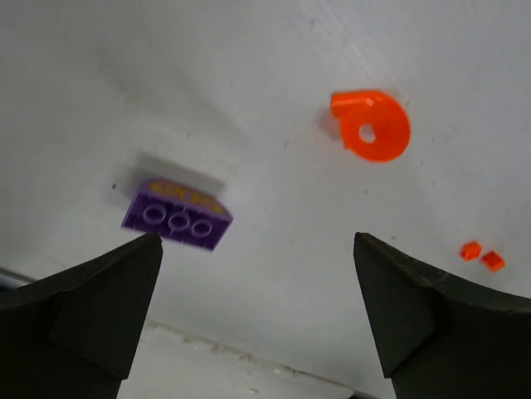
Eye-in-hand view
Operator: Left or right: which way does the rounded red-orange lego at 371,124 travel to reach the purple lego at 177,215 in this shot?
Robot: left
Operator: As seen in the frame, should the rounded red-orange lego at 371,124 be carried up or down to reach the purple lego at 177,215?
Robot: down
